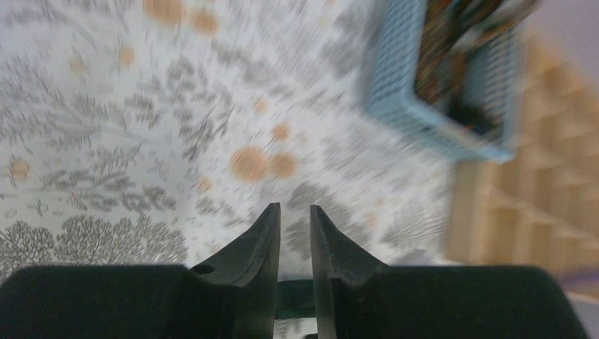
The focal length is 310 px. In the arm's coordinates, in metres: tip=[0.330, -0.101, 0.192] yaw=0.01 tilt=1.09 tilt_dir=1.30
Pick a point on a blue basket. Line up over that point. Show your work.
Blue basket: at (398, 107)
Spot straight below the gripper: (213, 213)
Offset right in the picture ≈ 0.190 m
Offset up in the picture ≈ 0.125 m
Picture right, in the arm's axes = (cos(yaw), sin(yaw)) = (cos(0.01), sin(0.01)) = (1.000, 0.010)
Picture up, in the arm's axes = (-sin(yaw), cos(yaw)) = (-0.010, 1.000)
Move = offset right × picture right + offset up × picture up = 0.190 × (1.000, 0.010) + 0.125 × (-0.010, 1.000) = (0.189, 0.127) m
Target = tip + move = (0.330, -0.101) + (0.189, 0.127) = (0.519, 0.026) m
Length of the move = √(0.189² + 0.127²) = 0.228 m
Lined up before moving (within 0.02 m)? 0.228 ≥ 0.02, so no
